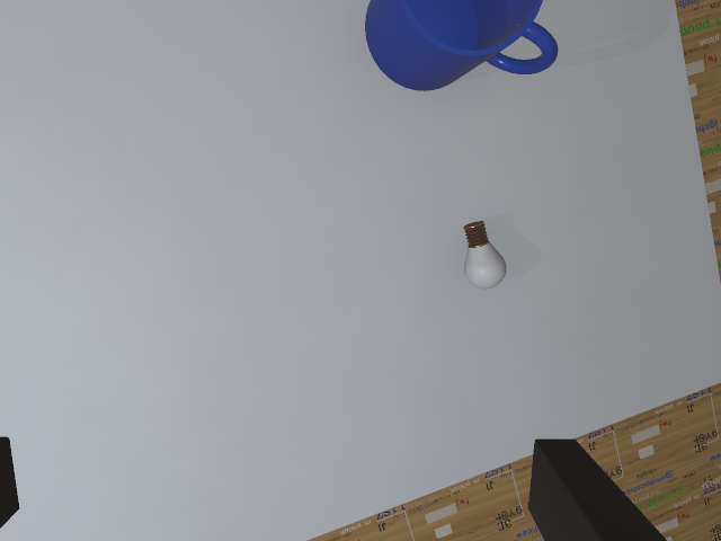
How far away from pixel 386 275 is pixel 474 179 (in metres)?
0.105

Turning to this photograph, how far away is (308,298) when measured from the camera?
39.6 cm

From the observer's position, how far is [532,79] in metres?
0.397

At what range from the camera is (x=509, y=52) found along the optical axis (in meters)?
0.391

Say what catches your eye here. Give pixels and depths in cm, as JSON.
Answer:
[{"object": "mug", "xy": [456, 28], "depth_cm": 37.8}, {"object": "bulb", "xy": [482, 258], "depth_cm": 38.4}]

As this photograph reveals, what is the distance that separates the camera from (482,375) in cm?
43.0

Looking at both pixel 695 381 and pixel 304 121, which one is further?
pixel 695 381

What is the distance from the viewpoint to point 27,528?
38.9cm

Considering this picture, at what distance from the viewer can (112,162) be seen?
35.9 centimetres

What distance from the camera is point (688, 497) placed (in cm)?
122.7

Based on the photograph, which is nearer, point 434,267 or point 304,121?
point 304,121

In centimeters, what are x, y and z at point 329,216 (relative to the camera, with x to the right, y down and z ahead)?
(-2.4, -4.2, 38.9)

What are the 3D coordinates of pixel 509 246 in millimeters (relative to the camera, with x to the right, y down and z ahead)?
(124, -20, 416)

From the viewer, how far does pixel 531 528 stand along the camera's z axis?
3.838ft

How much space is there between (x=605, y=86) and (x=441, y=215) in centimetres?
17.2

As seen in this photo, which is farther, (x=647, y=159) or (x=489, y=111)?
(x=647, y=159)

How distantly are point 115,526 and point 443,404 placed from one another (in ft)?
0.929

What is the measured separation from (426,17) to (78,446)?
16.56 inches
